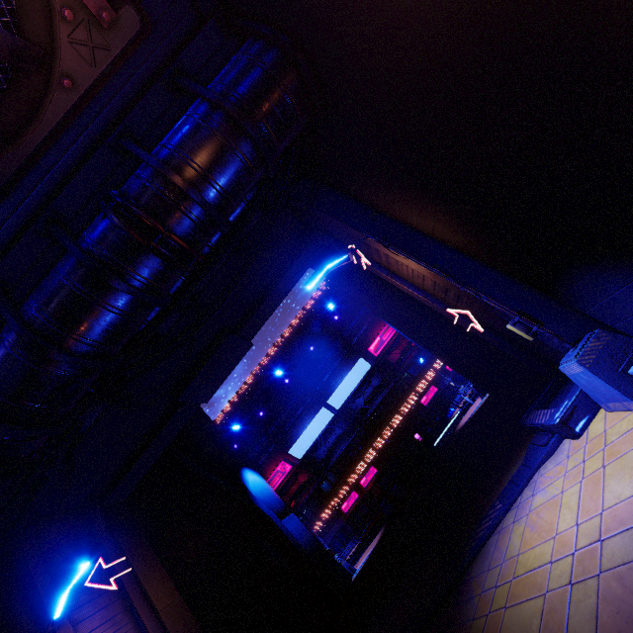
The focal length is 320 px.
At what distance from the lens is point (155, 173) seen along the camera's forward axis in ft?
17.9

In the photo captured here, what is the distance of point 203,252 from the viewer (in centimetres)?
745

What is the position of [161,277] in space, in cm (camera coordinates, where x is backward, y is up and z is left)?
(-591, 73, 289)

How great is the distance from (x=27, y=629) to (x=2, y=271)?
8968 millimetres

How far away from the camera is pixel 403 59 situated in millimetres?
4395

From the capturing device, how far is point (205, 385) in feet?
38.7

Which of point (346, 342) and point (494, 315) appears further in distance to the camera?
point (346, 342)

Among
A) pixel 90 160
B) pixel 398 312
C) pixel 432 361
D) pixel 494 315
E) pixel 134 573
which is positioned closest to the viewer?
pixel 90 160

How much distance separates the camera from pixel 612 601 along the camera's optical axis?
312 cm

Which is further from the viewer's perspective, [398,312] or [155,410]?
[398,312]

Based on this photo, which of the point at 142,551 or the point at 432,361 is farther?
the point at 432,361

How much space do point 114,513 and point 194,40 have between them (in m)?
14.4

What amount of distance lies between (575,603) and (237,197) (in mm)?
7594

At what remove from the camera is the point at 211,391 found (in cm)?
1233

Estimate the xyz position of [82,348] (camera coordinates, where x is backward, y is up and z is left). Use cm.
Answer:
(-555, -56, 411)

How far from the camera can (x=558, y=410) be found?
249 inches

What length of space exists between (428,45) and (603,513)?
6355 millimetres

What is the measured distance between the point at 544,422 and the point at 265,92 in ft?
27.7

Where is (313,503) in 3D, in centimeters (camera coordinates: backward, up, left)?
(-3797, -2248, 42)

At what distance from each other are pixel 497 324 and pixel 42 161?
33.3ft

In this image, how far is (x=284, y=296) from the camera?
41.5 ft

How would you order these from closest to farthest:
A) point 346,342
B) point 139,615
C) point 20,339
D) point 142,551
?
point 20,339
point 139,615
point 142,551
point 346,342

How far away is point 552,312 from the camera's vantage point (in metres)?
6.63
